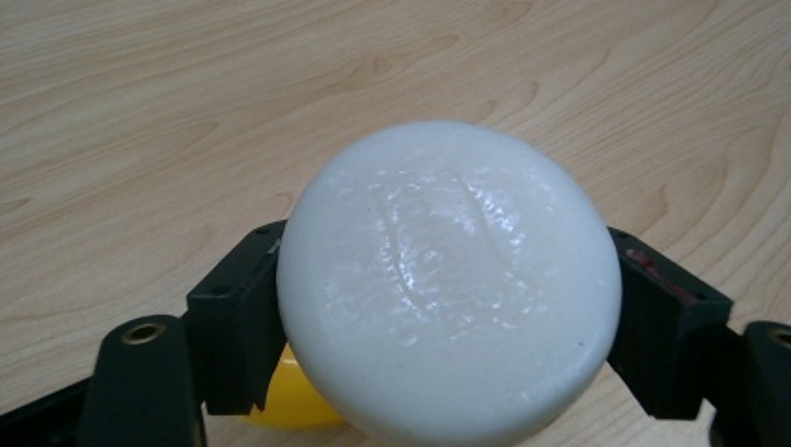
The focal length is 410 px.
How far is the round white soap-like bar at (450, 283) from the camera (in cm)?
7.4
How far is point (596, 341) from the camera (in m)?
0.066
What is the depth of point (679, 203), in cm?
22.3
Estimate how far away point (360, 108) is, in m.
0.238
